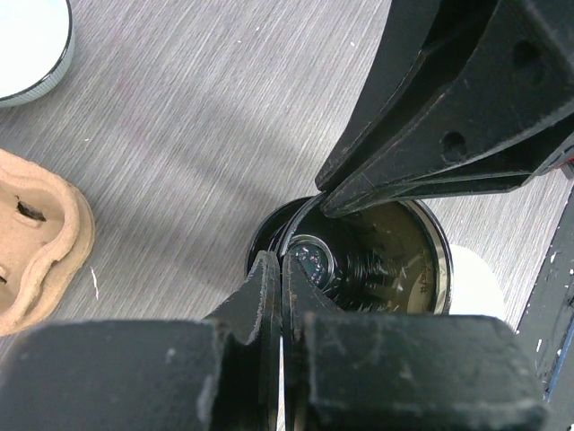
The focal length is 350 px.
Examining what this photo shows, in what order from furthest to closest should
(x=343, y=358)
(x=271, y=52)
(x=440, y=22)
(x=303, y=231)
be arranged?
(x=271, y=52)
(x=303, y=231)
(x=440, y=22)
(x=343, y=358)

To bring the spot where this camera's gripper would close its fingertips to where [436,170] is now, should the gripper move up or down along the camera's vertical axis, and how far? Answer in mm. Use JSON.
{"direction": "up", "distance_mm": 32}

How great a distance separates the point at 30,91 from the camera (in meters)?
0.220

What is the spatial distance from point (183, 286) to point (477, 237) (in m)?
0.287

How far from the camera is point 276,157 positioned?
31.1cm

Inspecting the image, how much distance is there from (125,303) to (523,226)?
39.2cm

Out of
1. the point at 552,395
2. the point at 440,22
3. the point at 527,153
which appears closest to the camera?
the point at 440,22

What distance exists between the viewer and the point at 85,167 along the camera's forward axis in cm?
27.5

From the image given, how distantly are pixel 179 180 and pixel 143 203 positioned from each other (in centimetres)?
3.4

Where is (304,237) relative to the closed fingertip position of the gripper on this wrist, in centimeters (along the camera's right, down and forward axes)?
(1.4, -0.5, 7.5)

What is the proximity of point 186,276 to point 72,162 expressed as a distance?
12.6cm

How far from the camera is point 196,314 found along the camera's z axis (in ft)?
0.943

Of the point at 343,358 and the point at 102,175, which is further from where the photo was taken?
the point at 102,175

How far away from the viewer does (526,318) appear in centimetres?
36.1

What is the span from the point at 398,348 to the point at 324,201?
128 millimetres

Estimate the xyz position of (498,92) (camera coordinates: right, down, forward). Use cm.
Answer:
(4.2, -2.5, 7.0)

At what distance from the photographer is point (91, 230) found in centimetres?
22.4

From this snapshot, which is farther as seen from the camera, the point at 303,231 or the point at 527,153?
the point at 303,231

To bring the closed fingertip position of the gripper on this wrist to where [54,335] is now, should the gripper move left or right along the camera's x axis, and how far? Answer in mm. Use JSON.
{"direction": "left", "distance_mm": 19}

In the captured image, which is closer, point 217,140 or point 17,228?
point 17,228

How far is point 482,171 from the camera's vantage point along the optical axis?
11.9 centimetres

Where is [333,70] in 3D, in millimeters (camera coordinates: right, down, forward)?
(43, -137, 328)

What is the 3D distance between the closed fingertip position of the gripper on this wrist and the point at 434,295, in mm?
77

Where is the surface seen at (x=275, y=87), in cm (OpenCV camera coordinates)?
(-1.1, -11.6, 31.5)

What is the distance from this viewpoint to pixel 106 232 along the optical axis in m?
0.276

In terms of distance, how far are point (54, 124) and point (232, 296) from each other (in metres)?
0.260

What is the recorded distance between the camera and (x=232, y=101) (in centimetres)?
30.5
